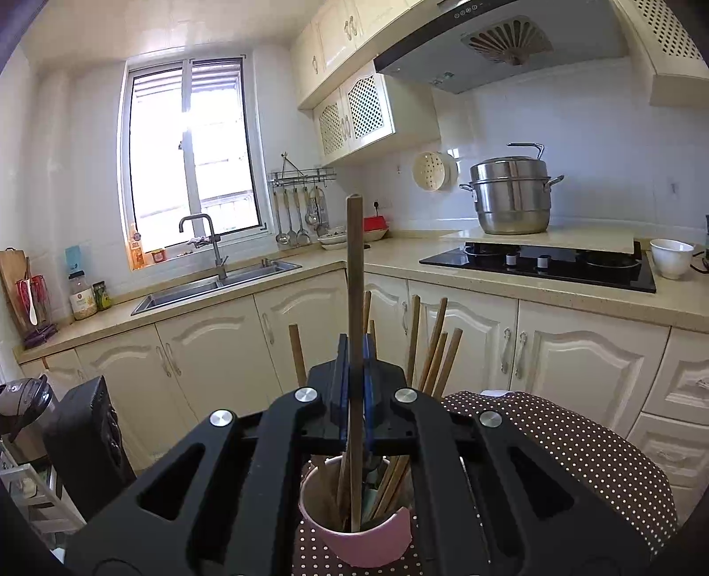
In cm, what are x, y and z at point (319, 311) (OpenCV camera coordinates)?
(-16.2, 16.3, 119.9)

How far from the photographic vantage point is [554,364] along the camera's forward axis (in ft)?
1.667

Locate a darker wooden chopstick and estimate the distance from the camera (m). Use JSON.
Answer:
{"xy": [355, 275], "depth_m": 0.099}

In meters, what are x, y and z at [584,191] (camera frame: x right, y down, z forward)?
(0.854, -0.309, 0.721)

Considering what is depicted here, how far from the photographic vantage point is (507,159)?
2.334ft

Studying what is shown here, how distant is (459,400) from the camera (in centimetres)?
37.5

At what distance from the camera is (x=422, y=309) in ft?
2.869

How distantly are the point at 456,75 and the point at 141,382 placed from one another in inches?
69.97

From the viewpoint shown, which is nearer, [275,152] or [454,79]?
[454,79]

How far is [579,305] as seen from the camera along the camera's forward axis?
1.423ft

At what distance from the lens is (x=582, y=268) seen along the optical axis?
0.557 meters

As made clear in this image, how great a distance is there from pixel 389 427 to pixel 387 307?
0.985 metres

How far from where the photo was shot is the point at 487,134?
3.309ft

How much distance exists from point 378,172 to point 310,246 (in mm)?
649

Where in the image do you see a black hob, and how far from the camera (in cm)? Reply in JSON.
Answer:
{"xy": [545, 266], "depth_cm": 61.0}

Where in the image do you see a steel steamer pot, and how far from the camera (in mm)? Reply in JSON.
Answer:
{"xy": [510, 195], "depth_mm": 713}

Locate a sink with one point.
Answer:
(213, 288)

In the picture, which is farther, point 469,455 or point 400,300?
point 400,300

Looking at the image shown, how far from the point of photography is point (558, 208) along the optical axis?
842mm

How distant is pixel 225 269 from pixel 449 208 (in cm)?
125.6

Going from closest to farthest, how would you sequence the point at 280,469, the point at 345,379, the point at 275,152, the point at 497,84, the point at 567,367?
the point at 280,469 → the point at 345,379 → the point at 567,367 → the point at 497,84 → the point at 275,152
